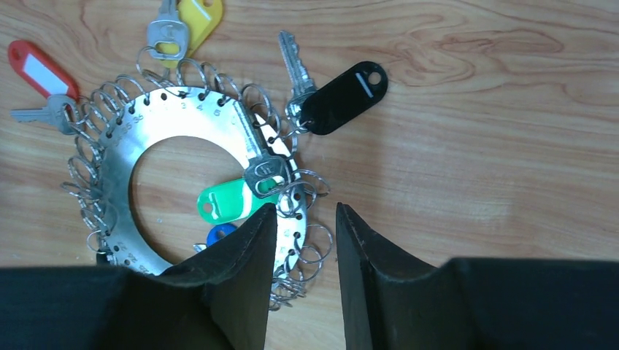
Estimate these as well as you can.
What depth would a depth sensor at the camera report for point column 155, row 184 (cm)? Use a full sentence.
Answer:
Along the camera's viewing axis, point column 155, row 184 is 19.5 cm out.
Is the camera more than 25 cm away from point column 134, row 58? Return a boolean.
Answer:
False
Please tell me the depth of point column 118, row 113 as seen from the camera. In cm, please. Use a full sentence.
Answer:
Measured from the camera, point column 118, row 113 is 18.2 cm away.
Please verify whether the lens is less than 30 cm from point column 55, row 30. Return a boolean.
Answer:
True
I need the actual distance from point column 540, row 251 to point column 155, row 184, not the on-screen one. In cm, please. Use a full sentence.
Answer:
Measured in 3D, the distance from point column 540, row 251 to point column 155, row 184 is 22.3 cm.
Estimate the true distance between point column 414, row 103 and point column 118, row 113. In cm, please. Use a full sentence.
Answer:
Going straight from point column 414, row 103 to point column 118, row 113 covers 16.6 cm.
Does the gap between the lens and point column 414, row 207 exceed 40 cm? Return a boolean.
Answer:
False
